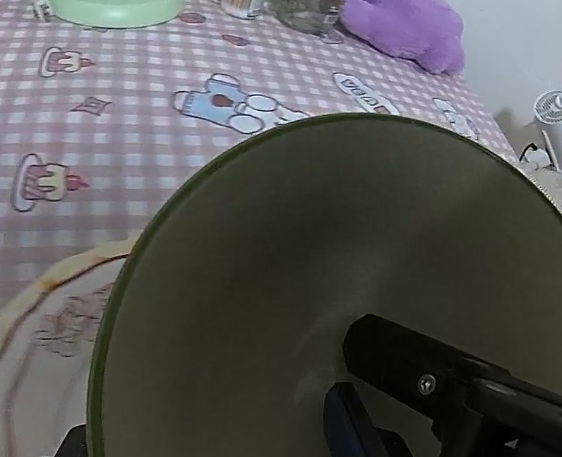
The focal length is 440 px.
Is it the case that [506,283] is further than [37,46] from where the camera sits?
No

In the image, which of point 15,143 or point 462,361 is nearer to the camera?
point 462,361

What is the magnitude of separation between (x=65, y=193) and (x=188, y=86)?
0.560 feet

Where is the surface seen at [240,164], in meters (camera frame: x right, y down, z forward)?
(-0.008, -0.014, 0.092)

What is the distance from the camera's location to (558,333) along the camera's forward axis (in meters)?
0.105

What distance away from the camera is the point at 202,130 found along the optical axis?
1.170 feet

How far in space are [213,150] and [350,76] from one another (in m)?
0.253

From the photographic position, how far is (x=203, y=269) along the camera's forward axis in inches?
3.67

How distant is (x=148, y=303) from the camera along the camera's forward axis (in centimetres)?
7.9

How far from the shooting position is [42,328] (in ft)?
0.554

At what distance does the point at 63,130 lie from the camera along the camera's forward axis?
0.305 metres

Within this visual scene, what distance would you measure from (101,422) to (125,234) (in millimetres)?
223

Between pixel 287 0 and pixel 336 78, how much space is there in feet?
0.436

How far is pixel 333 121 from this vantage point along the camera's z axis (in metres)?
0.101

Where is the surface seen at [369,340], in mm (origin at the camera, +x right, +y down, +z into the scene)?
(26, 31, 120)

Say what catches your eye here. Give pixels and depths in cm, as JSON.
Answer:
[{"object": "green bowl", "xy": [300, 289], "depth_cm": 12.0}, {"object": "pink checked tablecloth", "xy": [61, 111], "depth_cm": 31.6}, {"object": "cream plate", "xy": [38, 345], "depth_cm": 16.5}]

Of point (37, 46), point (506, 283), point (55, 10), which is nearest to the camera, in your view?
point (506, 283)

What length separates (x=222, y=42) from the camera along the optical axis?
459 millimetres
